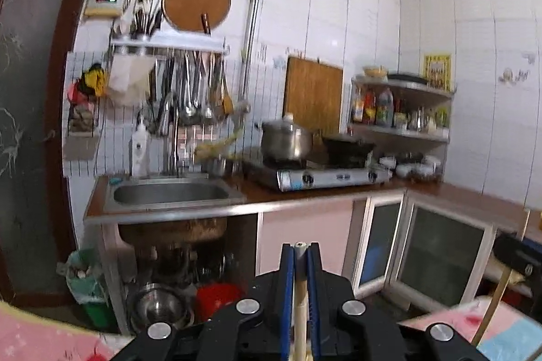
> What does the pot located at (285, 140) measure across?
9 inches.
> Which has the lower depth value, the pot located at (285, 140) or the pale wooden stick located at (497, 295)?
The pale wooden stick.
